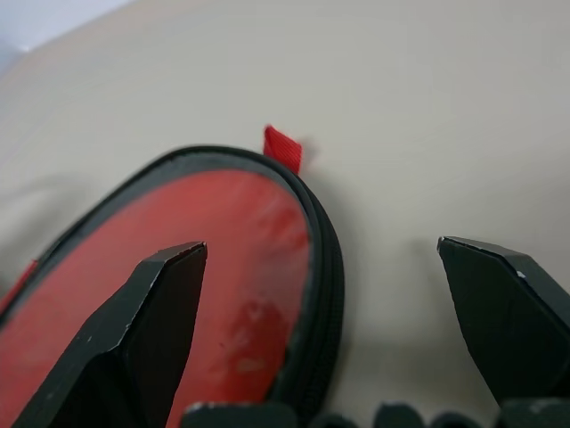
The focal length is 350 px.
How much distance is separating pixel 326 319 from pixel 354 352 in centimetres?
1.7

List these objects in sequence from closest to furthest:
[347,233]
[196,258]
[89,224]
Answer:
[196,258] < [347,233] < [89,224]

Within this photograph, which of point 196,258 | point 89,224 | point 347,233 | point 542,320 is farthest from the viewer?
point 89,224

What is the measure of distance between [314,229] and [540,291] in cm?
6.5

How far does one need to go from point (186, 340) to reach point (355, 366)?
53 mm

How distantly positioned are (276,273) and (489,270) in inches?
2.54

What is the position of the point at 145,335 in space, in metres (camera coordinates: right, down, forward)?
(-0.025, 0.022, 0.064)

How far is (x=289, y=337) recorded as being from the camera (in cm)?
10.2

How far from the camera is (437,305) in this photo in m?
0.105

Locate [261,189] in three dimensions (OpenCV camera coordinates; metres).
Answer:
(-0.008, -0.010, 0.152)

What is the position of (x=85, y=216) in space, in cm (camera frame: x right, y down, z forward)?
(-12.3, 0.2, 22.0)

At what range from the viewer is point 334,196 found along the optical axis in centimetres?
15.6

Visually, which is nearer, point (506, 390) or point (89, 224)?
point (506, 390)

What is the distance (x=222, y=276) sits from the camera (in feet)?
0.439

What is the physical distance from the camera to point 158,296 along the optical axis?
6.9 centimetres

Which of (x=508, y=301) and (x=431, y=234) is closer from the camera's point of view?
(x=508, y=301)

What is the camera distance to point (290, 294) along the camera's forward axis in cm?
11.2

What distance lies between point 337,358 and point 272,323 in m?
0.023

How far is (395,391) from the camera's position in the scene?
98 millimetres

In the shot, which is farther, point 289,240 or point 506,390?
point 289,240

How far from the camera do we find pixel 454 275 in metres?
0.094

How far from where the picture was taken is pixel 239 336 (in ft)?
0.378
